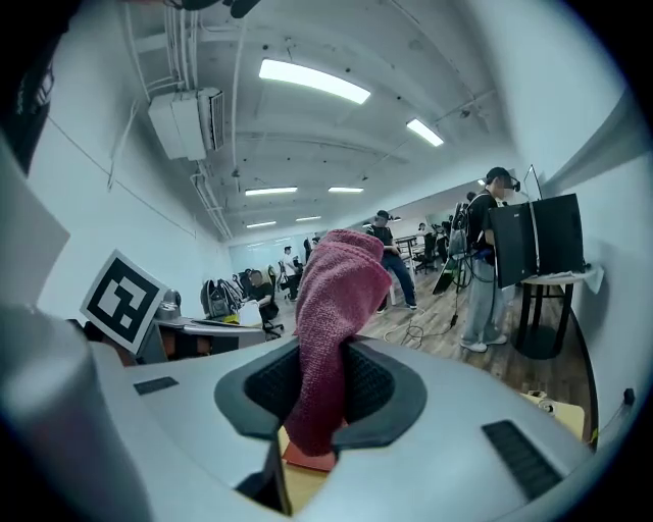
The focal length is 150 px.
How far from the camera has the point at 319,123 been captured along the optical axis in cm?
228.3

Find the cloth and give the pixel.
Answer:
(332, 325)

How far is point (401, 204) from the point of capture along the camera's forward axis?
4441 millimetres

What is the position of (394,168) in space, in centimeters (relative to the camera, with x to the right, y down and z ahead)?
(227.8, -288.0, 433.4)

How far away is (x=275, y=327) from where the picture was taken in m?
2.465

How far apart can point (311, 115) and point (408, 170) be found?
3.425m

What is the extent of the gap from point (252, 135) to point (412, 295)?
3845 millimetres

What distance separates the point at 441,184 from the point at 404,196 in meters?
1.174

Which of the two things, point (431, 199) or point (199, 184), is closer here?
point (199, 184)

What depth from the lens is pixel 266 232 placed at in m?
5.305

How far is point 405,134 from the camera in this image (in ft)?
8.776

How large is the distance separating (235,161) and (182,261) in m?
1.891

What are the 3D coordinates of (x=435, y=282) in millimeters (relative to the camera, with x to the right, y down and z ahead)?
(2489, 572, 2991)

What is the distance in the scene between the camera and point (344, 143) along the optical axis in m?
2.933

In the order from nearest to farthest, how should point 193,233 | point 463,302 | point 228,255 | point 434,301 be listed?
1. point 463,302
2. point 434,301
3. point 193,233
4. point 228,255

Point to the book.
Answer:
(305, 460)

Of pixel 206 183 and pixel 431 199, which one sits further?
pixel 431 199

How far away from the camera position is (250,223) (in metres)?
5.204

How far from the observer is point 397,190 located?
445.6 centimetres
